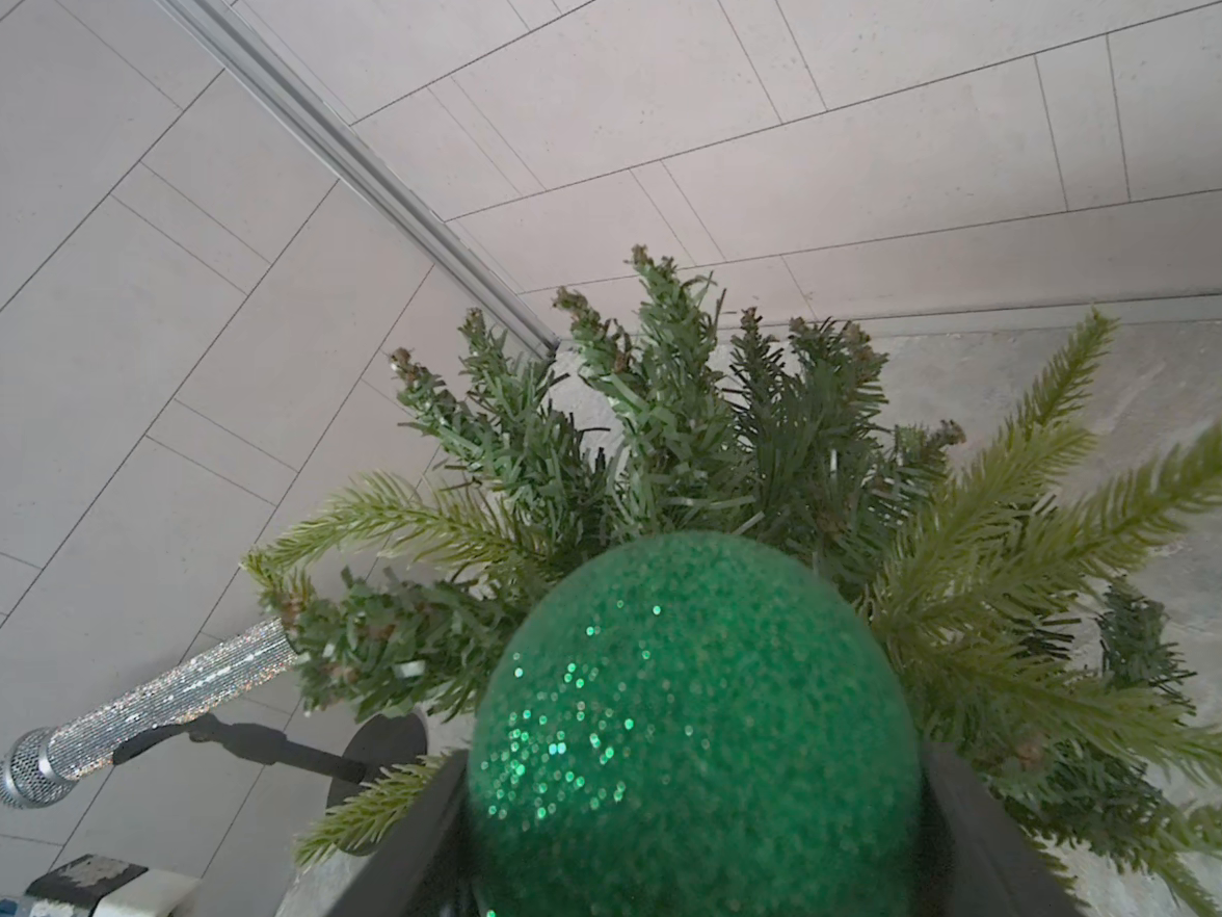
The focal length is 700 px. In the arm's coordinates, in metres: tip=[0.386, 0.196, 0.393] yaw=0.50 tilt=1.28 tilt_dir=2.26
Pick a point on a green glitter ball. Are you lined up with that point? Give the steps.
Green glitter ball: at (695, 744)
Going straight down, the gripper lands at: (695, 779)
Gap right in the picture ≈ 0.015 m
Gap up in the picture ≈ -0.006 m (measured parallel to the ground, though from here the point appears above the landing spot)
Picture right, in the arm's axes = (cos(yaw), sin(yaw)) = (cos(0.50), sin(0.50)) = (0.878, 0.479)
Picture up, in the arm's axes = (-sin(yaw), cos(yaw)) = (-0.479, 0.878)
Move = gap right × picture right + gap up × picture up = 0.015 × (0.878, 0.479) + (-0.006) × (-0.479, 0.878) = (0.016, 0.002) m
New position = tip + move = (0.386, 0.196) + (0.016, 0.002) = (0.402, 0.198) m
Length of the move = √(0.016² + 0.002²) = 0.016 m
Lined up (within 0.02 m)? 0.016 < 0.02, so yes
